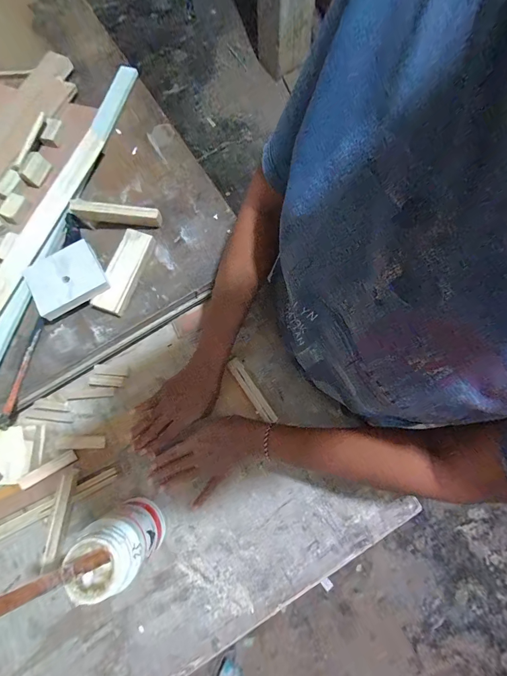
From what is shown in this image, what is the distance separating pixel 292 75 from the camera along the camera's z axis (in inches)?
71.20

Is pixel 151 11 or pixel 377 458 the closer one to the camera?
pixel 377 458

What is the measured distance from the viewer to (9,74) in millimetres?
596

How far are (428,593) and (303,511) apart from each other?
1.20 metres

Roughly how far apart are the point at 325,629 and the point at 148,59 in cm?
303.4

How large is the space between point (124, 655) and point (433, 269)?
0.59 meters

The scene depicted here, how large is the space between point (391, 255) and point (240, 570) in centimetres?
45.7

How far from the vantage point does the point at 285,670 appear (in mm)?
1157

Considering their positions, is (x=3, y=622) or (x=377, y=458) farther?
(x=3, y=622)

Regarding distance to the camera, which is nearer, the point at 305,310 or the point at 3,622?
the point at 305,310

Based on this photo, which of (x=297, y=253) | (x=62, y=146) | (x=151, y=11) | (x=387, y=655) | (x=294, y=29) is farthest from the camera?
(x=151, y=11)

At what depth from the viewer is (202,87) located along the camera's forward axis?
1.87 m

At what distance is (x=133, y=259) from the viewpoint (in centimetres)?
48.7

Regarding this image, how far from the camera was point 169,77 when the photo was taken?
75.04 inches

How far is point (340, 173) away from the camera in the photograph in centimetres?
23.5

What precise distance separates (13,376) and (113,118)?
1.520ft

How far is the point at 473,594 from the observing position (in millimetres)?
1208

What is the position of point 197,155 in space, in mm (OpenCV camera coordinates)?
(-292, -945, 1639)

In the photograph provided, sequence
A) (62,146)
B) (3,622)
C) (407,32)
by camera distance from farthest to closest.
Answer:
(62,146), (3,622), (407,32)

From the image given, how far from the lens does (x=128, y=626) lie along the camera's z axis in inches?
17.04

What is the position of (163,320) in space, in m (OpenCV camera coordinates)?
(-0.143, -0.028, 0.504)

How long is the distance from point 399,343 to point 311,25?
2.09m

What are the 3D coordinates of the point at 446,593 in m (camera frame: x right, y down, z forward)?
(0.734, 0.971, 1.208)
